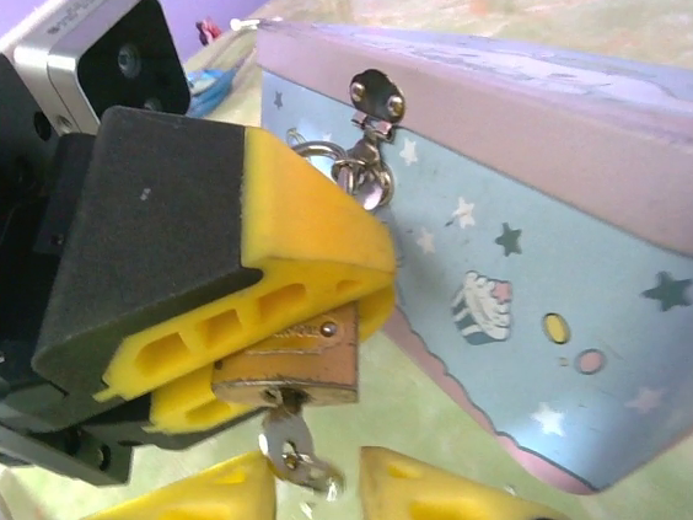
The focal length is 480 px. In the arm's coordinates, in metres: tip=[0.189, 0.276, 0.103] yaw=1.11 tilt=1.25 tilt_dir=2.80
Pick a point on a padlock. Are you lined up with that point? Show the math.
Padlock: pixel (288, 368)
Going straight down, the gripper lands at: (318, 472)
Gap right in the image ~ 0.000 m
Gap up in the image ~ 0.015 m
Image right, in the arm's axes = (cos(yaw), sin(yaw)) = (cos(1.11), sin(1.11)) = (0.445, 0.896)
Image up, in the arm's axes = (-sin(yaw), cos(yaw)) = (-0.896, 0.445)
Move = gap right * image right + gap up * image up = 0.000 * (0.445, 0.896) + 0.015 * (-0.896, 0.445) = (-0.013, 0.007) m
Target = tip + move = (0.189, 0.276) + (-0.013, 0.007) = (0.176, 0.283) m
Distance to move = sqrt((-0.013)**2 + 0.007**2) = 0.015 m
Lined up (within 0.02 m)? 0.015 < 0.02, so yes
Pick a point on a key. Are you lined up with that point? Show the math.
Key: pixel (296, 454)
Going straight down, the gripper lands at: (318, 472)
Gap right in the image ~ -0.002 m
Gap up in the image ~ 0.001 m
Image right, in the arm's axes = (cos(yaw), sin(yaw)) = (cos(1.11), sin(1.11)) = (0.445, 0.896)
Image up, in the arm's axes = (-sin(yaw), cos(yaw)) = (-0.896, 0.445)
Move = gap right * image right + gap up * image up = -0.002 * (0.445, 0.896) + 0.001 * (-0.896, 0.445) = (-0.002, -0.001) m
Target = tip + move = (0.189, 0.276) + (-0.002, -0.001) = (0.187, 0.275) m
Distance to move = sqrt((-0.002)**2 + (-0.001)**2) = 0.002 m
Lined up (within 0.02 m)? 0.002 < 0.02, so yes
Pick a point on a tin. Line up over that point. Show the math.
Tin: pixel (503, 296)
Going straight down, the gripper lands at: (318, 472)
Gap right in the image ~ 0.043 m
Gap up in the image ~ 0.027 m
Image right, in the arm's axes = (cos(yaw), sin(yaw)) = (cos(1.11), sin(1.11)) = (0.445, 0.896)
Image up, in the arm's axes = (-sin(yaw), cos(yaw)) = (-0.896, 0.445)
Move = gap right * image right + gap up * image up = 0.043 * (0.445, 0.896) + 0.027 * (-0.896, 0.445) = (-0.005, 0.051) m
Target = tip + move = (0.189, 0.276) + (-0.005, 0.051) = (0.184, 0.327) m
Distance to move = sqrt((-0.005)**2 + 0.051**2) = 0.051 m
Already lined up (within 0.02 m)? 0.051 >= 0.02, so no
